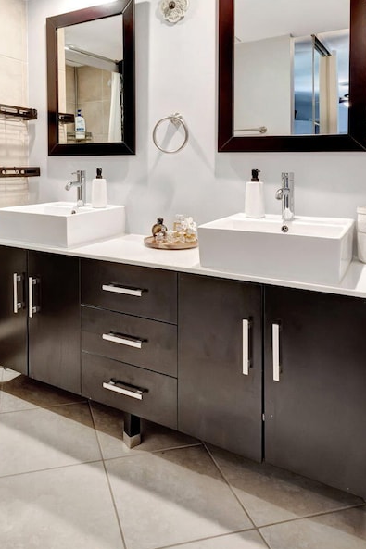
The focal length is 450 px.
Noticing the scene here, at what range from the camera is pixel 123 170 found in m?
2.50

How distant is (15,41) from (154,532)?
2.67 m

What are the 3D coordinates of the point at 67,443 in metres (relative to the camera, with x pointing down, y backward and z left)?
(0.74, -2.11, 0.52)

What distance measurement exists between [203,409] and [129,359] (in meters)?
0.37

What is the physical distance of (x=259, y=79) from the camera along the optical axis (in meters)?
2.04

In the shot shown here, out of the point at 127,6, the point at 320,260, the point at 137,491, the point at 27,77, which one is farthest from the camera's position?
the point at 27,77

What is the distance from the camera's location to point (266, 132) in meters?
2.07

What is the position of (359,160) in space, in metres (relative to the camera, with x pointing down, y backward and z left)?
(-0.49, -1.94, -0.74)

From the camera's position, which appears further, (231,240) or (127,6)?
(127,6)

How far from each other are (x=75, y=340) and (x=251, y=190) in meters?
1.07

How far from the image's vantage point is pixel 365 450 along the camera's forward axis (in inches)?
63.2

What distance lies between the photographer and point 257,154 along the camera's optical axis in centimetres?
213

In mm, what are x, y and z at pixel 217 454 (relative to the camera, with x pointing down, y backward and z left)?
(760, -2111, -138)

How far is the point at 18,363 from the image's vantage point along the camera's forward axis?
2.38 metres

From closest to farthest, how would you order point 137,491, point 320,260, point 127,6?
1. point 320,260
2. point 137,491
3. point 127,6

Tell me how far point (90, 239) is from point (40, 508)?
1134mm

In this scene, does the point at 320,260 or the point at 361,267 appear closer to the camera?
the point at 320,260

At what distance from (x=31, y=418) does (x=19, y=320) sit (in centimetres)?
48

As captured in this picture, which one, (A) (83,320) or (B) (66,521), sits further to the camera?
(A) (83,320)

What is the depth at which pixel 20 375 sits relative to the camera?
109 inches

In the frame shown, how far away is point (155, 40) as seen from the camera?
88.6 inches

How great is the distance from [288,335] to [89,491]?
0.96m

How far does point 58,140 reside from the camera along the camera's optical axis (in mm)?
2650
